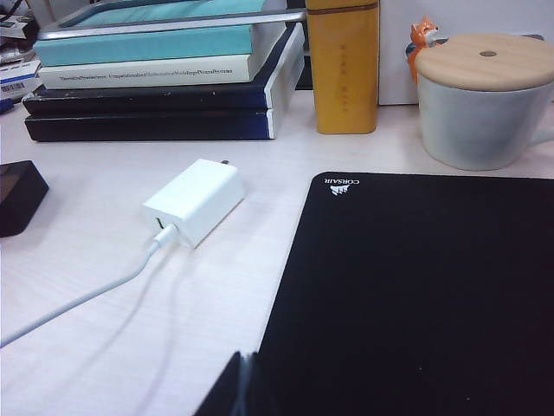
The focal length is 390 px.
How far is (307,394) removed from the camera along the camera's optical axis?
0.629 feet

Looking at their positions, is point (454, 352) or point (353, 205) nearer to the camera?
point (454, 352)

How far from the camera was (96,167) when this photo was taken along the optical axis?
40.5 centimetres

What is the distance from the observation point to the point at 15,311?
26.7 centimetres

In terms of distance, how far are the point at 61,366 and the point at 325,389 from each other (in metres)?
0.153

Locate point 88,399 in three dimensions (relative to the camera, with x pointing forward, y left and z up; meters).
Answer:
(0.211, 0.103, -0.103)

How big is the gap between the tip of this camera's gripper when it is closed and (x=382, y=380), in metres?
0.121

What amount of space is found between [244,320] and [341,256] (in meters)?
0.074

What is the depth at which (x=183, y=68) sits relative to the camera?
0.400 meters

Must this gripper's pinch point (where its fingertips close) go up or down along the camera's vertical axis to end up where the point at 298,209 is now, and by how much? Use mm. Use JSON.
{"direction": "up", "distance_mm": 35}

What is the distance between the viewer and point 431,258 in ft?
0.806

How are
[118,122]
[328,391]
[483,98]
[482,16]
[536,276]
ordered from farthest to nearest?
[118,122], [482,16], [483,98], [536,276], [328,391]

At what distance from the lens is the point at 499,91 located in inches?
10.20

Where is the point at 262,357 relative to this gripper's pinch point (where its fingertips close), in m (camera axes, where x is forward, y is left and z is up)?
(0.115, 0.001, -0.043)

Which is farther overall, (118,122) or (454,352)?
(118,122)

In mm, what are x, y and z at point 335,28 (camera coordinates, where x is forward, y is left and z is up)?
(319, -43, 144)

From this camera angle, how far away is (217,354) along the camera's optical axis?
0.220 meters

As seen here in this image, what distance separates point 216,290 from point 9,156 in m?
0.353

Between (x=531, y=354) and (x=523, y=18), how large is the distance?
27.9 centimetres

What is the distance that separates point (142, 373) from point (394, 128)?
298 mm

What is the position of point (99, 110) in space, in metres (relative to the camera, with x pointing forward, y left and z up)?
(0.429, 0.198, 0.104)

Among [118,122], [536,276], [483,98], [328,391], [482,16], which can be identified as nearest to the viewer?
[328,391]

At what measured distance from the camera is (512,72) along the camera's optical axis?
0.857ft

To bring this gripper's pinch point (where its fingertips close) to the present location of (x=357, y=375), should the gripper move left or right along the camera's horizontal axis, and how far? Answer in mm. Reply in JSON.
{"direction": "right", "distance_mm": 46}

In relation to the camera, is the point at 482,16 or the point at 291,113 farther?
the point at 291,113

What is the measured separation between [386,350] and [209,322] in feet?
0.340

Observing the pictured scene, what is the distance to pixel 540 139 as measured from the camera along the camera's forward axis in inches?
12.37
